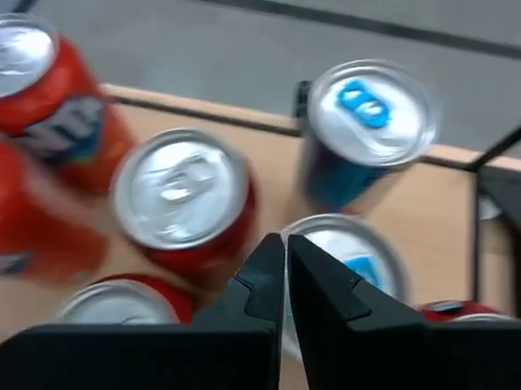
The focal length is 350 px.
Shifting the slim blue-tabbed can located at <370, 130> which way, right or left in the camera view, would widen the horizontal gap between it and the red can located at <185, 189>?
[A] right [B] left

[A]

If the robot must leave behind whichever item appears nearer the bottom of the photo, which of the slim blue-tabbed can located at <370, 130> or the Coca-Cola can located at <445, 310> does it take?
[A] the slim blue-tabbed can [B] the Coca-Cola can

[A]

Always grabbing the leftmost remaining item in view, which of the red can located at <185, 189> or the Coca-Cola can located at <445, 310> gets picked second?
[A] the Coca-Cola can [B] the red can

[A]

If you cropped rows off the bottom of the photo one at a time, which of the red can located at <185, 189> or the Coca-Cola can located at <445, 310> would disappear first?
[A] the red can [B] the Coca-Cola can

[B]

